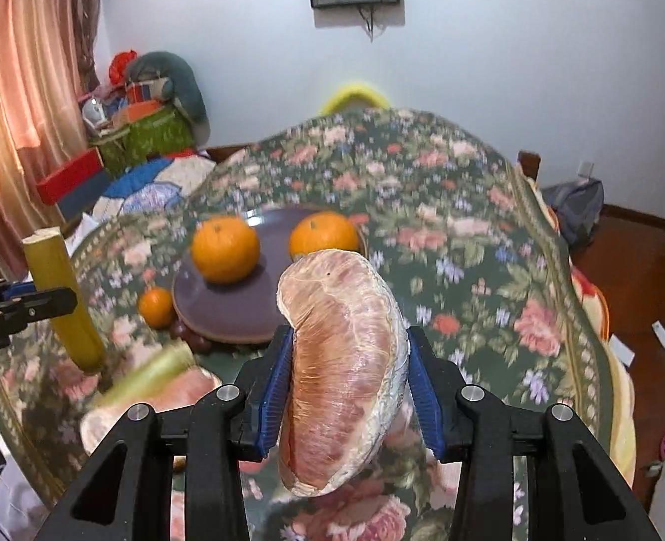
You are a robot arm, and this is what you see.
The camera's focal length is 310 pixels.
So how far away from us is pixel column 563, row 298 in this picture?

256 millimeters.

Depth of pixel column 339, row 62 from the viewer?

1199 millimeters.

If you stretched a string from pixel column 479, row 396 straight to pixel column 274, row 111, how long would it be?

1652 millimeters.

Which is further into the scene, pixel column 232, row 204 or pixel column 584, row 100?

Pixel column 584, row 100.

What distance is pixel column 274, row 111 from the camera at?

1441 millimeters.

